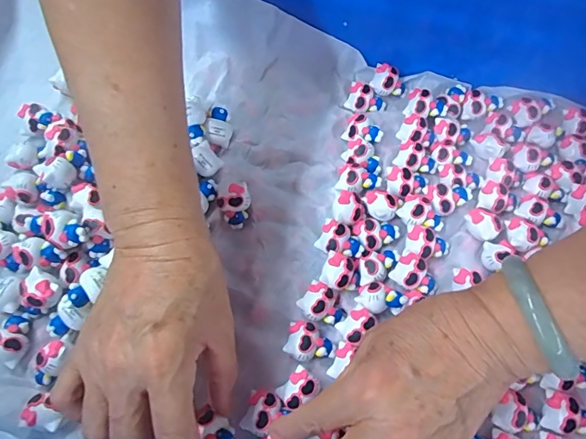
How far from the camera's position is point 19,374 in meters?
0.30

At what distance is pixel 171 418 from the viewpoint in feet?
0.73

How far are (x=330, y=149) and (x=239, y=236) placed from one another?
0.11 meters

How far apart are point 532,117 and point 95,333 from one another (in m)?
0.37

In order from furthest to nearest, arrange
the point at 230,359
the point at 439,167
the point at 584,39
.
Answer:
the point at 584,39, the point at 439,167, the point at 230,359

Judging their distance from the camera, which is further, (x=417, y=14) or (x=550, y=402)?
(x=417, y=14)

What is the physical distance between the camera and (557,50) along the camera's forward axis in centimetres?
43.6

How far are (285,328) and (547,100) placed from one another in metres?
0.30

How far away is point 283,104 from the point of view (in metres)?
0.40

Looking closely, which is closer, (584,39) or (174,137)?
(174,137)

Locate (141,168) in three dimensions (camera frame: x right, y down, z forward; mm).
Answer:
(-81, -27, 244)

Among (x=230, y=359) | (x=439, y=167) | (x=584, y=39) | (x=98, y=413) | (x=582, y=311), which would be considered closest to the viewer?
(x=582, y=311)

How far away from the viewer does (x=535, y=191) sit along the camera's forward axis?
358 millimetres

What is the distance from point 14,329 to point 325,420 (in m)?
0.21

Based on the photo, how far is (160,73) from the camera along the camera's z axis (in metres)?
0.25

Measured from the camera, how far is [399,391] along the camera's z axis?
219 mm

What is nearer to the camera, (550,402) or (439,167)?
(550,402)

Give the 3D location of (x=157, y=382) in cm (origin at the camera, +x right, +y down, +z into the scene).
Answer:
(-6.6, 8.0, 22.1)

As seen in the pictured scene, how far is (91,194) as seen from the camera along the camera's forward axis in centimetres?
32.2

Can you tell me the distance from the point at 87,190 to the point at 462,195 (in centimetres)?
28.2

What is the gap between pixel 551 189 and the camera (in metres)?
0.35

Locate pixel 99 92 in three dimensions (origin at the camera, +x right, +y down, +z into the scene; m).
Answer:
(-0.102, -0.067, 0.239)

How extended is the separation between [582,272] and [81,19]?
0.28 meters
